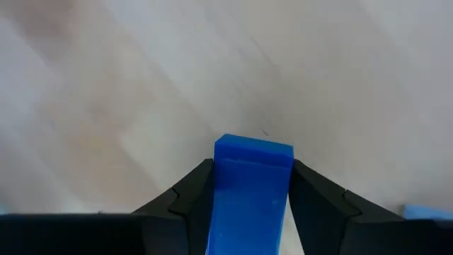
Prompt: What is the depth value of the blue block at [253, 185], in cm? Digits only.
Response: 9.8

